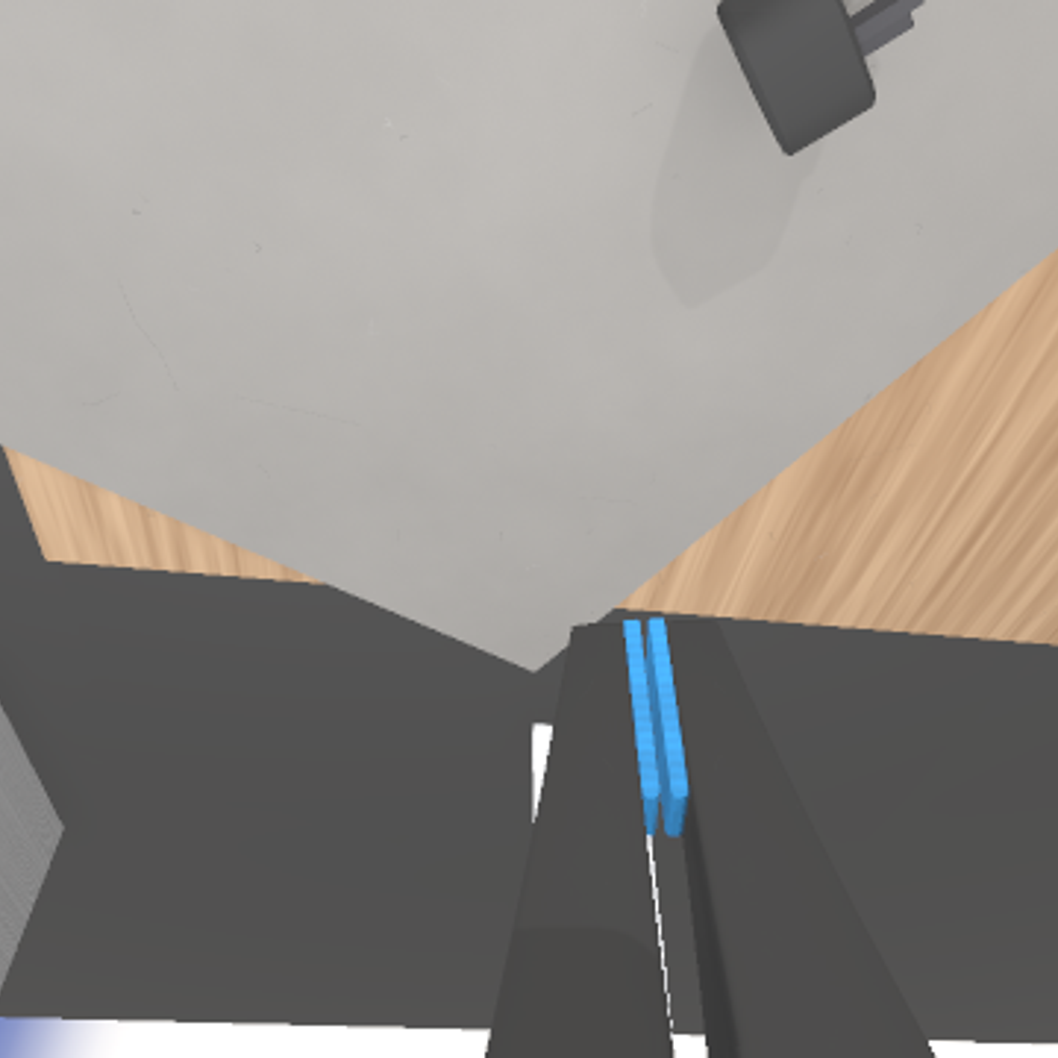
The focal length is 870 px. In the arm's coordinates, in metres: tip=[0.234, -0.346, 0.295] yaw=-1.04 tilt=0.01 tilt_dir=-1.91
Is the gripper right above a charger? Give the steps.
Charger: at (809, 60)
Going straight down, the gripper lands at: (573, 89)
Offset right in the image ≈ 0.056 m
Offset up in the image ≈ 0.016 m
Image right, in the arm's axes = (cos(yaw), sin(yaw)) = (cos(-1.04), sin(-1.04)) = (0.506, -0.862)
Image up, in the arm's axes = (-sin(yaw), cos(yaw)) = (0.862, 0.506)
Move = offset right × image right + offset up × image up = 0.056 × (0.506, -0.862) + 0.016 × (0.862, 0.506) = (0.042, -0.040) m
New position = tip + move = (0.234, -0.346) + (0.042, -0.040) = (0.276, -0.386) m
Length of the move = √(0.042² + (-0.040)²) = 0.058 m
Lined up (within 0.02 m)? 0.058 ≥ 0.02, so no
